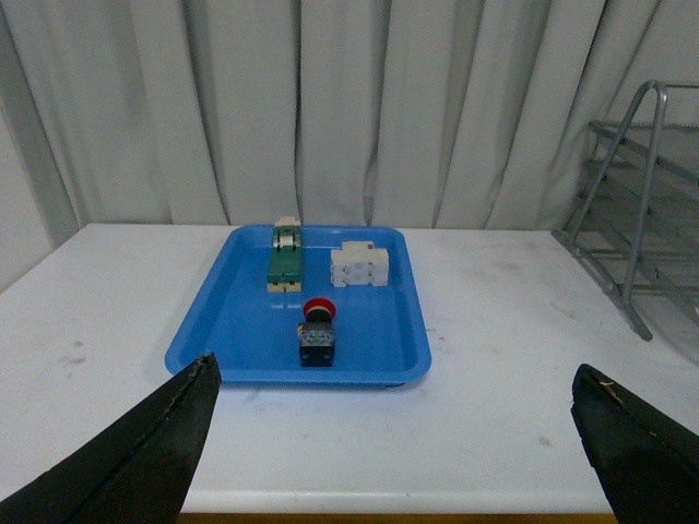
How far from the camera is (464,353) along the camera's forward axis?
49.5 centimetres

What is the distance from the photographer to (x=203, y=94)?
63.5 centimetres

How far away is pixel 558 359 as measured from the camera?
48.8cm

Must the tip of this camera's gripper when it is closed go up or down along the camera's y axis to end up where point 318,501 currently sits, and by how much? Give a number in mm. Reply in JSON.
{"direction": "down", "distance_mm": 162}

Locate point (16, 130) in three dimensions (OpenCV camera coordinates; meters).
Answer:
(-0.470, -0.196, 0.611)

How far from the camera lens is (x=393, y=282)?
1.988ft

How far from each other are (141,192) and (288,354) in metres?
0.428

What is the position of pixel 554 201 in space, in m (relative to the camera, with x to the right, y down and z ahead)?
(0.339, -0.111, 0.717)

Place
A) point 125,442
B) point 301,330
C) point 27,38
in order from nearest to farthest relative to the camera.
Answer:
point 125,442 → point 301,330 → point 27,38

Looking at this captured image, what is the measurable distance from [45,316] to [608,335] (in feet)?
2.271

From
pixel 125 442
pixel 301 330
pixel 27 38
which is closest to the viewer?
pixel 125 442

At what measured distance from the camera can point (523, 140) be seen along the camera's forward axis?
652mm

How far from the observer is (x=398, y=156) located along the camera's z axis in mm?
673

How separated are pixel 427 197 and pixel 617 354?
355mm

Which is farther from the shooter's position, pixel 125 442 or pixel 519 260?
pixel 519 260

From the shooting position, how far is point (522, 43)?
598 millimetres

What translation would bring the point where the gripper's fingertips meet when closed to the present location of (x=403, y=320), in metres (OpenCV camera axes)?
(0.055, 0.040, 0.413)

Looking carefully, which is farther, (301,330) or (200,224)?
(200,224)

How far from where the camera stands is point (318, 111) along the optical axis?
0.640 meters

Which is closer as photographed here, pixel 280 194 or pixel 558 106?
pixel 558 106

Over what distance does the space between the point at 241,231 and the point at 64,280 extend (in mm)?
252

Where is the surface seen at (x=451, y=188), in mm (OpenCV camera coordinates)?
(165, -129, 703)

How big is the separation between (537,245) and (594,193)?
5.03 inches

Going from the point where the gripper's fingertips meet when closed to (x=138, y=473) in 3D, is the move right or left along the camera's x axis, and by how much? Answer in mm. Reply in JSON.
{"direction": "left", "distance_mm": 43}

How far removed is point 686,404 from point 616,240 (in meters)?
0.233

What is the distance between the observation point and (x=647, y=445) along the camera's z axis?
0.249 feet

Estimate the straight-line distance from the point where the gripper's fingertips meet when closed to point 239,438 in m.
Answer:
0.334
